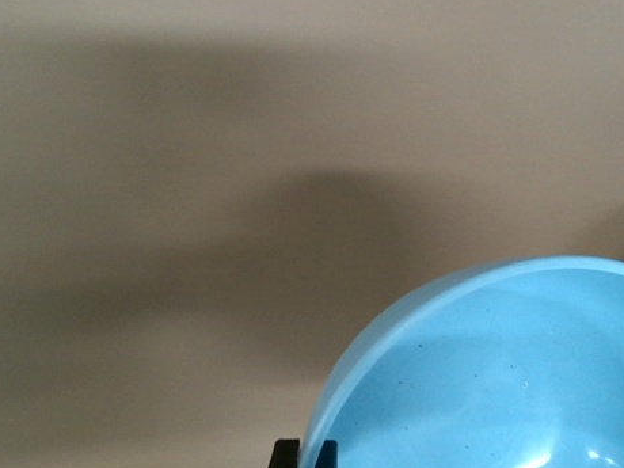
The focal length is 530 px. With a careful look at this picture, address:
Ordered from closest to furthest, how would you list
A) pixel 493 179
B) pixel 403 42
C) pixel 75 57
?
1. pixel 75 57
2. pixel 403 42
3. pixel 493 179

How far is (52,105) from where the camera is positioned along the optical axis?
256 millimetres

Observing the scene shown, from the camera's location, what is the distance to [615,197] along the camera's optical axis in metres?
0.338

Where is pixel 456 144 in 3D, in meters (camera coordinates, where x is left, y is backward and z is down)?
(-0.083, -0.302, -0.051)

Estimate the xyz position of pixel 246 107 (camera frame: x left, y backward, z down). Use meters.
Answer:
(0.033, -0.273, -0.063)

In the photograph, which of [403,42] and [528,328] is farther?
[403,42]

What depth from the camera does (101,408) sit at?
329 millimetres

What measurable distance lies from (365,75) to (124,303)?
0.602 ft

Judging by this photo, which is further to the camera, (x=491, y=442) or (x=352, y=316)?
(x=352, y=316)

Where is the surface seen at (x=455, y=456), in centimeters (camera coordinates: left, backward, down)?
(-5.3, -18.5, 8.2)

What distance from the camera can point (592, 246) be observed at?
1.150 ft

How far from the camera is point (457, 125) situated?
298 millimetres

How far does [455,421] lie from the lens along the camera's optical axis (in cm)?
18.5

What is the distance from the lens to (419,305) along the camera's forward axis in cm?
13.7

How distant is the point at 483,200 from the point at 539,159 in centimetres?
4.1

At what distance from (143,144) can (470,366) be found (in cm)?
19.0

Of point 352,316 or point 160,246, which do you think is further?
point 352,316

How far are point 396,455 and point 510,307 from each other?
0.217 feet

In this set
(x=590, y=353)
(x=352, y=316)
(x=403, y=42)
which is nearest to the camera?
(x=590, y=353)

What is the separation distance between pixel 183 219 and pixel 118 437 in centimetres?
16.1

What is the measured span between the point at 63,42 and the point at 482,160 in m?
0.225

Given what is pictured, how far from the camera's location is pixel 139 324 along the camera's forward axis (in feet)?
1.017

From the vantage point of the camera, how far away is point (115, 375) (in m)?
0.321
